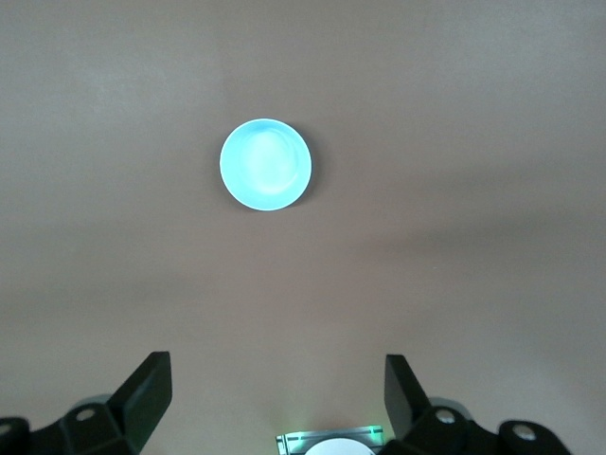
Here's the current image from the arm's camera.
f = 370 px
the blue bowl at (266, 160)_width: 12.1 centimetres
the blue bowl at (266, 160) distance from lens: 51.9 centimetres
